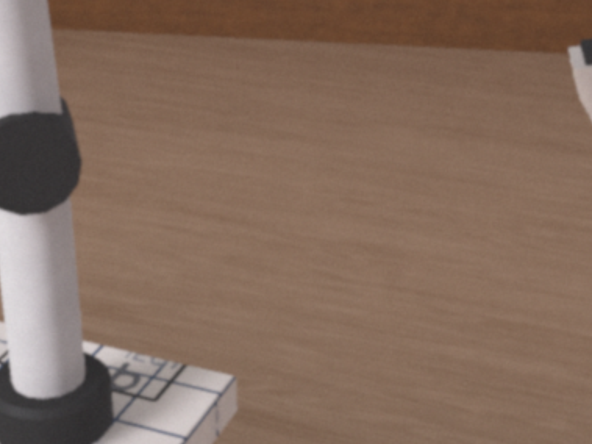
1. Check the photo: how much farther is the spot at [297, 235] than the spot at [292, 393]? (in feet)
1.9 feet
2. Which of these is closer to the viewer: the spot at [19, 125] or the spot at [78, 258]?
the spot at [19, 125]
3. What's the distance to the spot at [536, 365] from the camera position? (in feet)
7.5 feet
